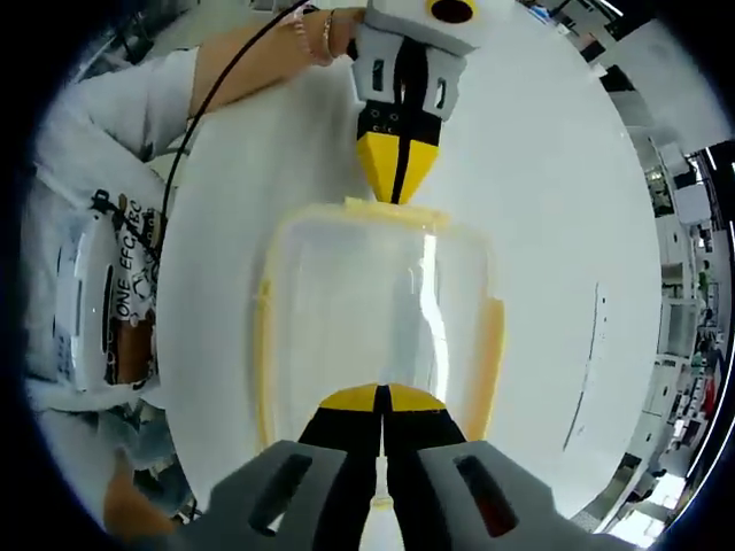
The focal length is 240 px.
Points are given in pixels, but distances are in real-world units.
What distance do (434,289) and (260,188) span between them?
18.9 cm

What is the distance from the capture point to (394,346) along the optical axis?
20.9 centimetres

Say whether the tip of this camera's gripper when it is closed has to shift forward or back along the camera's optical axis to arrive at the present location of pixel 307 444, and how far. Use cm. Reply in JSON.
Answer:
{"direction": "back", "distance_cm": 7.1}

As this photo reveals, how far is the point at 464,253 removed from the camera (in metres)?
0.227

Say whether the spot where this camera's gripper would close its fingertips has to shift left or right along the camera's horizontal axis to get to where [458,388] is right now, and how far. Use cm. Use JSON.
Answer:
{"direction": "right", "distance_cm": 6.7}

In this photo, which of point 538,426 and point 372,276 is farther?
point 538,426

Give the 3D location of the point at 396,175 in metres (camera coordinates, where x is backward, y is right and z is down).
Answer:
(-0.138, 0.010, -0.064)

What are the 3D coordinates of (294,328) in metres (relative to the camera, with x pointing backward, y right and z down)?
(-0.195, -0.074, 0.042)

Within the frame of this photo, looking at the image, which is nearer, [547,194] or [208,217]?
[208,217]

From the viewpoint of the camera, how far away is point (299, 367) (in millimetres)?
193

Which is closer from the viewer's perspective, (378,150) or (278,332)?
(378,150)

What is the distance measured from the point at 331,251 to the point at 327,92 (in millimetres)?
191

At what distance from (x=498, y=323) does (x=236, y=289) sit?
10.18 inches

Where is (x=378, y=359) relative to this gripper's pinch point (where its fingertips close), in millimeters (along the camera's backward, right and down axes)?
(-78, -14, 15)

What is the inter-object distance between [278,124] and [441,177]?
0.182 metres

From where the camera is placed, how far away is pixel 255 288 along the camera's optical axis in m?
0.190

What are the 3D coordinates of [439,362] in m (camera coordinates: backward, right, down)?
(-0.216, 0.055, 0.078)

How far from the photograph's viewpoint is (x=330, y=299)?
0.661 ft

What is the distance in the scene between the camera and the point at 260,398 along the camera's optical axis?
18.4cm

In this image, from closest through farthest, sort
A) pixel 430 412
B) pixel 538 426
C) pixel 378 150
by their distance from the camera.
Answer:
pixel 430 412, pixel 378 150, pixel 538 426

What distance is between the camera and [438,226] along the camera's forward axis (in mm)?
223

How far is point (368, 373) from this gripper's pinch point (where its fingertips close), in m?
0.084

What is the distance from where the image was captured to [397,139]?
0.403 feet

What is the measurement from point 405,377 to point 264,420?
0.470 ft

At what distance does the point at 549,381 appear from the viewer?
24.3 centimetres

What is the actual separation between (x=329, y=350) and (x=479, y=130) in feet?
0.998

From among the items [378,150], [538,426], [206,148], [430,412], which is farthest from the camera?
[538,426]
